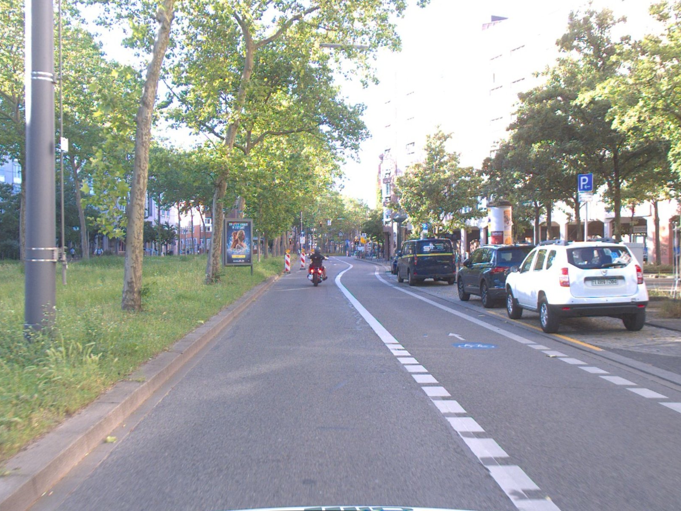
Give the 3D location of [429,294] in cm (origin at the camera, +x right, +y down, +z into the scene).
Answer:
(303, 128, 2343)

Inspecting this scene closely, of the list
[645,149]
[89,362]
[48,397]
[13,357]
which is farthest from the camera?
[645,149]

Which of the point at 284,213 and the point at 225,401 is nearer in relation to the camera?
the point at 225,401

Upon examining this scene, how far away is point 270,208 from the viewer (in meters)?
44.8

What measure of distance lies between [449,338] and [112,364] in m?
6.34

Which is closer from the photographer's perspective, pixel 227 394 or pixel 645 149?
pixel 227 394

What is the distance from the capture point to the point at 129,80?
43.0ft

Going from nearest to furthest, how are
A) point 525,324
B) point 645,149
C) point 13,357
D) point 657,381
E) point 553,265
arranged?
point 13,357 < point 657,381 < point 553,265 < point 525,324 < point 645,149

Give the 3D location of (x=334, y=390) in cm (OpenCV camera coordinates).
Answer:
(-7, 137, 737)

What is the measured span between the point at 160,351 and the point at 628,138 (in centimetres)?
1614

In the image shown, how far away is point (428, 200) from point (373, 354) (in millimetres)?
37322

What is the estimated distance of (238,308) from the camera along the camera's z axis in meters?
16.0

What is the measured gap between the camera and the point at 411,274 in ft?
99.2

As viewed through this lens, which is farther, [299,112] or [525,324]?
[299,112]

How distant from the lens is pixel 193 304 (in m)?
14.4

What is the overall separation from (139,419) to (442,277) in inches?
992

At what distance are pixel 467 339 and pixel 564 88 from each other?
415 inches

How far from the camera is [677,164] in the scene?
14536 millimetres

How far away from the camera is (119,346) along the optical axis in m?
7.97

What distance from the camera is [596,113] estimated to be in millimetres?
18582

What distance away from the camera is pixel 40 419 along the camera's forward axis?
5.17 m

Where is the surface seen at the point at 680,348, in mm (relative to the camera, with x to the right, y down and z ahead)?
(5025, 1309, 10303)

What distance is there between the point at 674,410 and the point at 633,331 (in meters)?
6.25
